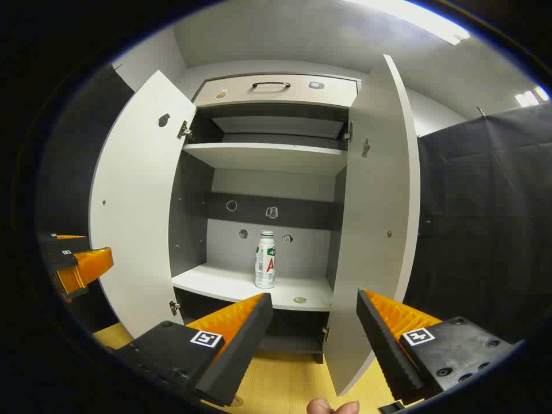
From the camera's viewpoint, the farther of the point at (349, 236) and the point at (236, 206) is the point at (236, 206).
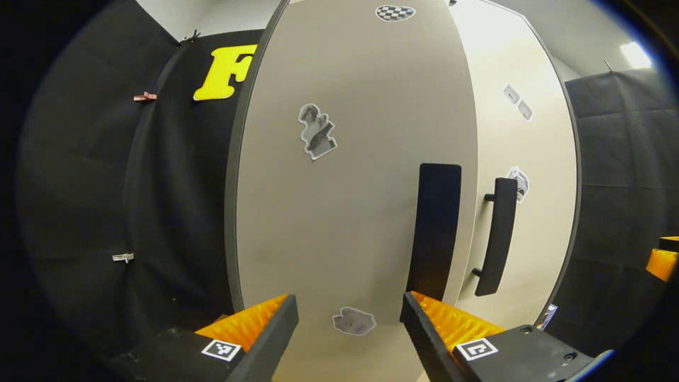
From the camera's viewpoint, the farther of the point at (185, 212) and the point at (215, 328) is the point at (185, 212).
